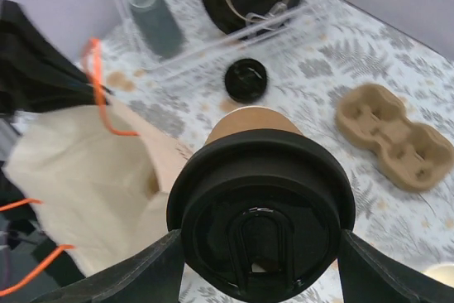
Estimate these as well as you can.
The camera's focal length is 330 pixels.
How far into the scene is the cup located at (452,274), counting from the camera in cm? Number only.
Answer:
39.4
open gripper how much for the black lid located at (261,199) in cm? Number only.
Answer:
7.8
